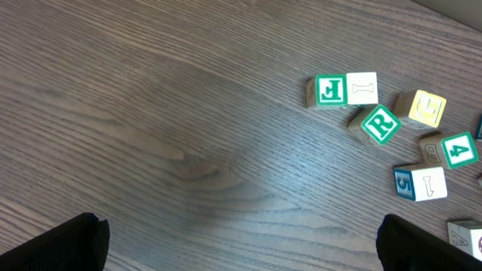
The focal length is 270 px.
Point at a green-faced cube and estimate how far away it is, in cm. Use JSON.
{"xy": [375, 125], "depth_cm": 25.5}
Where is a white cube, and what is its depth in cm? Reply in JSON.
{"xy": [419, 178], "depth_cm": 25.2}
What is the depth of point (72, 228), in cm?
8.3
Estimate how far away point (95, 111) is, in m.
0.28
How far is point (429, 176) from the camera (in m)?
0.25
